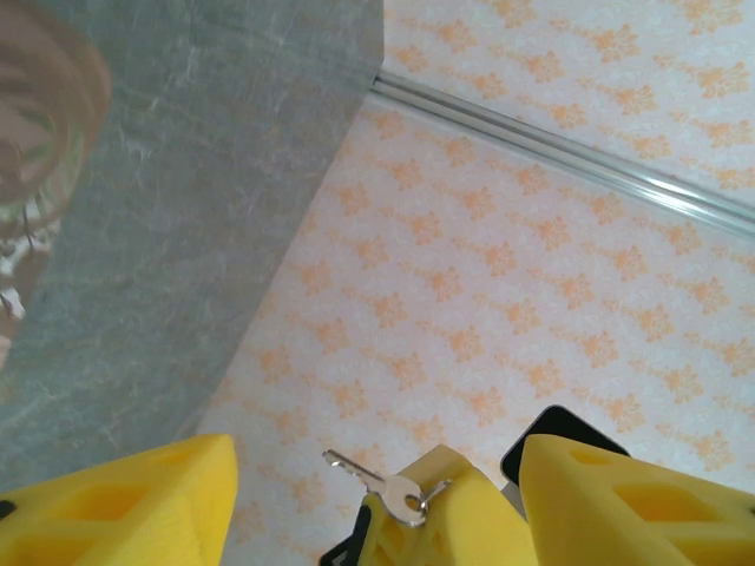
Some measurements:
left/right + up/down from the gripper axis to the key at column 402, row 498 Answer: right 0.007 m, down 0.033 m
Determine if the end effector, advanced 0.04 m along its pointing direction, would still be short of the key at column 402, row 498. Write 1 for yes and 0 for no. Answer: 0
